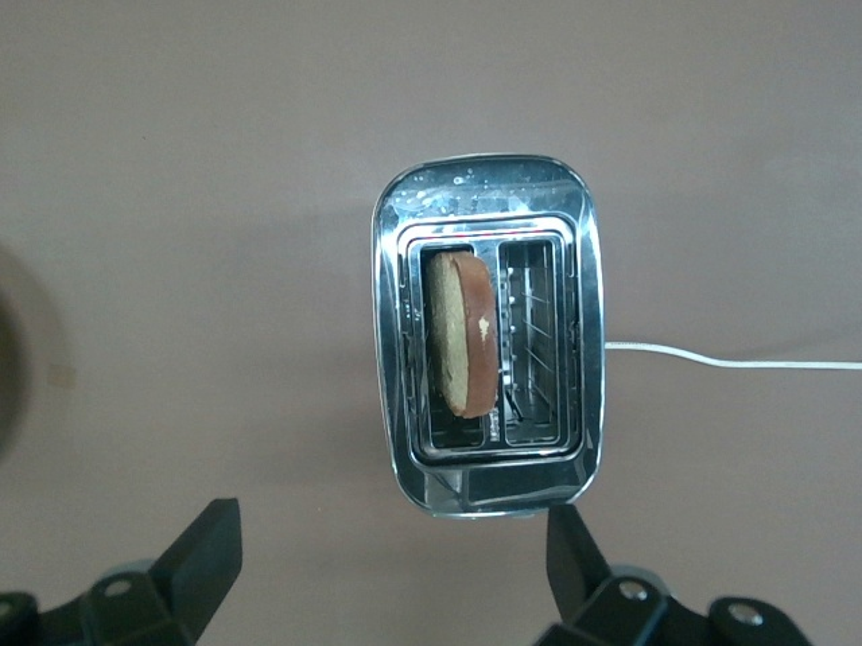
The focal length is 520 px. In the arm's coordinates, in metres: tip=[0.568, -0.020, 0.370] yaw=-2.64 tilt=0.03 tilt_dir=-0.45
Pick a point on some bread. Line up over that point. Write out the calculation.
Bread: at (462, 302)
Going straight down, the gripper lands at: (420, 386)
Error right in the picture ≈ 0.027 m
Error up in the picture ≈ 0.059 m
Picture right, in the arm's axes = (cos(yaw), sin(yaw)) = (cos(-2.64), sin(-2.64)) = (-0.877, -0.481)
Picture up, in the arm's axes = (-sin(yaw), cos(yaw)) = (0.481, -0.877)
Move = error right * picture right + error up * picture up = 0.027 * (-0.877, -0.481) + 0.059 * (0.481, -0.877) = (0.005, -0.065) m
Goal = tip + move = (0.568, -0.020) + (0.005, -0.065) = (0.573, -0.085) m
Length of the move = sqrt(0.005^2 + (-0.065)^2) = 0.065 m
Already lined up (within 0.02 m)? 0.065 >= 0.02, so no
